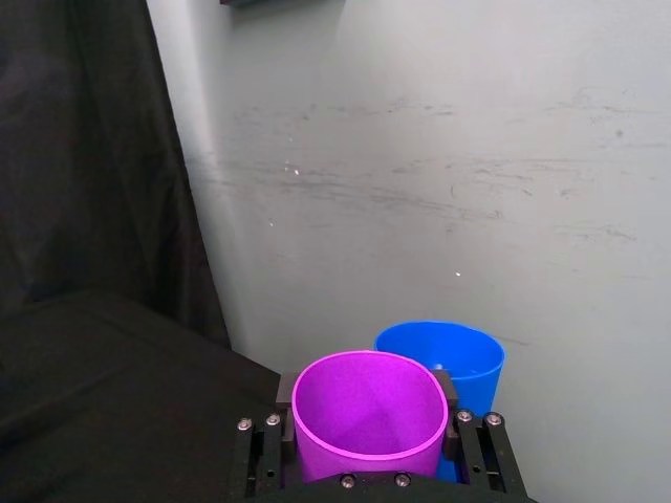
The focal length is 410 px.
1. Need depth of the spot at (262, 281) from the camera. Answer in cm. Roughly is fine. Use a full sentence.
The spot at (262, 281) lies at roughly 95cm from the camera.
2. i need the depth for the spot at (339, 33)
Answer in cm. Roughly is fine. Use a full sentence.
The spot at (339, 33) is at a depth of 63cm.
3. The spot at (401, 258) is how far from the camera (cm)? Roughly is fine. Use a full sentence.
The spot at (401, 258) has a depth from the camera of 69cm.
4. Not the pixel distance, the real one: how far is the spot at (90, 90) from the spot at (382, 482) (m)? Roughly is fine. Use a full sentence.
The distance separating the spot at (90, 90) and the spot at (382, 482) is roughly 0.79m.
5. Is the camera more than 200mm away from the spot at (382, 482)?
no
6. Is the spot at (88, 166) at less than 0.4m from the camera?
no
